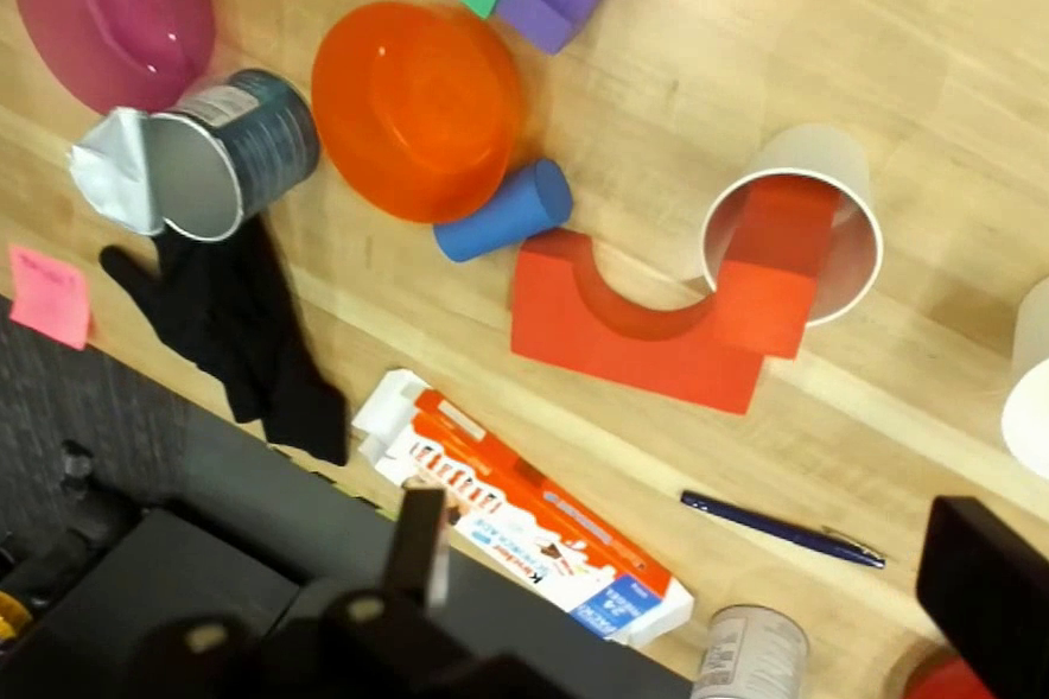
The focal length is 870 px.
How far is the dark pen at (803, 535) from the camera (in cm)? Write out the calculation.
Actual span ~ 14.2 cm
Edge pixels: (680, 494), (885, 563)
Apparent span = sqrt((885 - 680)**2 + (563 - 494)**2) = 216 px
Distance = focal length * actual span / apparent span = 870 * 14.2 / 216 = 57.2 cm
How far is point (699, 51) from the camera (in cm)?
44.1
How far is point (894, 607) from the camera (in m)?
0.614
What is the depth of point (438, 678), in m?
0.094
